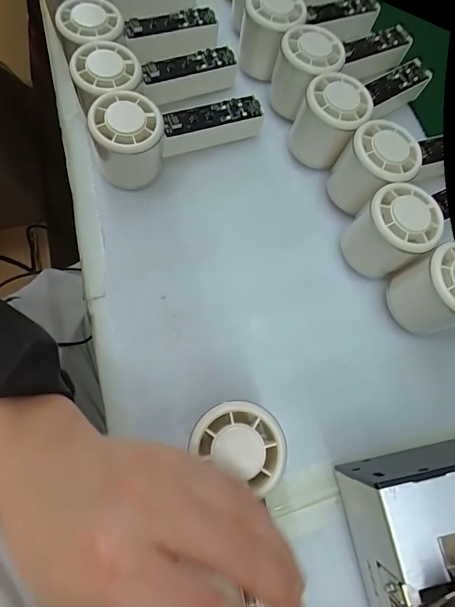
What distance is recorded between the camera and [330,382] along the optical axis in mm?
302

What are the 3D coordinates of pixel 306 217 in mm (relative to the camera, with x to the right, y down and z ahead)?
(73, -79, 355)

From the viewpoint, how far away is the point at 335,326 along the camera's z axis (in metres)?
0.31

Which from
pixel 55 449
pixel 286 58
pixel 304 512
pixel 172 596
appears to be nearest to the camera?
pixel 172 596

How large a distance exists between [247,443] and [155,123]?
24.9cm

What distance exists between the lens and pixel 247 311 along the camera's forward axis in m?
0.32

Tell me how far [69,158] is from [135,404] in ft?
0.77

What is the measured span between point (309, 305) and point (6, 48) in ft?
1.58

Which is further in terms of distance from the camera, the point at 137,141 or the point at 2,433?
the point at 137,141

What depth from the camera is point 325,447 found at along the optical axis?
0.28 m

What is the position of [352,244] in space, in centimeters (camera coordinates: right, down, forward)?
(10.4, -4.9, 31.9)

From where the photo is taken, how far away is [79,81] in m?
0.31

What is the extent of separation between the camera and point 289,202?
0.37 metres

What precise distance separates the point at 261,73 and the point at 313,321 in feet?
0.84

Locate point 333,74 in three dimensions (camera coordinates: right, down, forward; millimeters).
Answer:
(89, -193, 324)

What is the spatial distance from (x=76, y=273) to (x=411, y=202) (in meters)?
0.41

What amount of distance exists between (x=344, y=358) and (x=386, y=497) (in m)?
0.12

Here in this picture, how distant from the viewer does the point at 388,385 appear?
297mm

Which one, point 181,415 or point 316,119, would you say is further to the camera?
point 316,119

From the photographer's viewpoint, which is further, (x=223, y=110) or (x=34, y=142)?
(x=34, y=142)

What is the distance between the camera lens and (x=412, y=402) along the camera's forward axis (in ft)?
0.95

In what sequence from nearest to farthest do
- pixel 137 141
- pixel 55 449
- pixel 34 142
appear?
pixel 55 449
pixel 137 141
pixel 34 142

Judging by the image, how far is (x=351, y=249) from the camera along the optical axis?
321 millimetres
